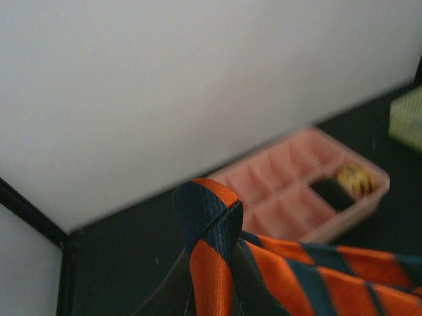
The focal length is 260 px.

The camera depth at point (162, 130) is 25 inches.
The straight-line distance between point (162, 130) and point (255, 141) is 11 inches.
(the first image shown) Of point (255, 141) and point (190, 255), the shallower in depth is point (190, 255).
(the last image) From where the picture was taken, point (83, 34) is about 18 inches away.
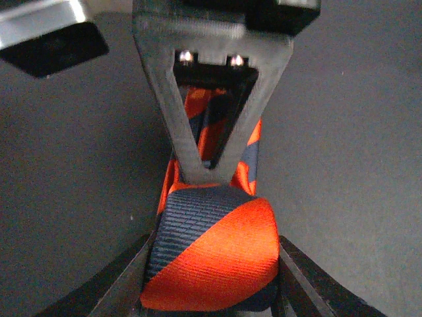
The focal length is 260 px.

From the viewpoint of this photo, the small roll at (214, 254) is 3 inches away.
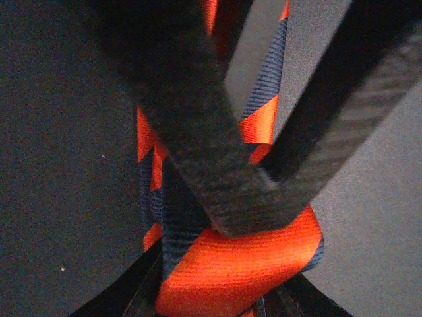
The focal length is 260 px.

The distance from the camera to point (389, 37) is 1 inch.
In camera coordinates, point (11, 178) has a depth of 4 inches.
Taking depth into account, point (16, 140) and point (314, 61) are 5 inches apart.
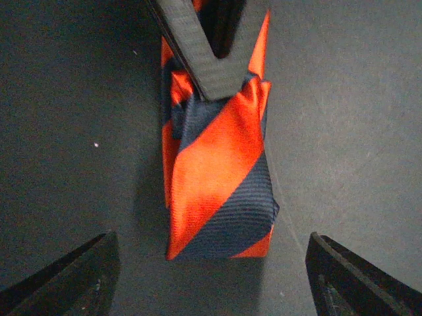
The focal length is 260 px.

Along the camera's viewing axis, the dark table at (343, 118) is 5 inches out.
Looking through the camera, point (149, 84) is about 5 inches away.
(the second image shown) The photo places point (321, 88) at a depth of 7 inches.
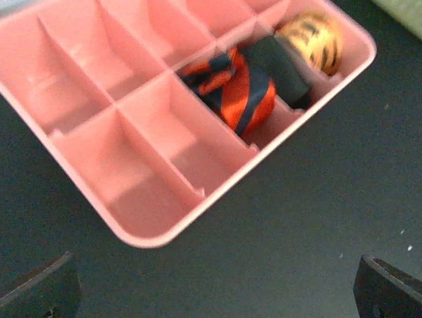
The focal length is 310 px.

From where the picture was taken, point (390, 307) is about 3 inches away.
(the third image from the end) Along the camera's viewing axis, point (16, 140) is 4 inches out.
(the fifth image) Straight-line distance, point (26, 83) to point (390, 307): 14 inches.
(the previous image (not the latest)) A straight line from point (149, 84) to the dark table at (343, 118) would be 4 inches long.
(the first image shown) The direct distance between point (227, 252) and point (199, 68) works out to 22 inches.
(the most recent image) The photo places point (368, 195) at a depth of 13 inches.
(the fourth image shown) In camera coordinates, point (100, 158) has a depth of 5 inches.
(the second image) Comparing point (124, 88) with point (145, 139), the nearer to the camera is point (145, 139).
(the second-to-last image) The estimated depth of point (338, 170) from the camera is 5 inches.
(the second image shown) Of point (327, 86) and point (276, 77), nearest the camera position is point (276, 77).
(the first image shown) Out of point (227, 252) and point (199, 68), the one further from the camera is point (199, 68).
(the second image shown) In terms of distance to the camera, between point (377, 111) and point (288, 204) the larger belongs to point (377, 111).
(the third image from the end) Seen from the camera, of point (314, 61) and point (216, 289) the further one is point (314, 61).
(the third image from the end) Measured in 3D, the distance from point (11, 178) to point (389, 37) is 5 inches.
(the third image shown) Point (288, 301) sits 2 inches from the camera.
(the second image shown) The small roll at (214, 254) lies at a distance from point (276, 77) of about 3 inches.
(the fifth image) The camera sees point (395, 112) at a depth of 15 inches.
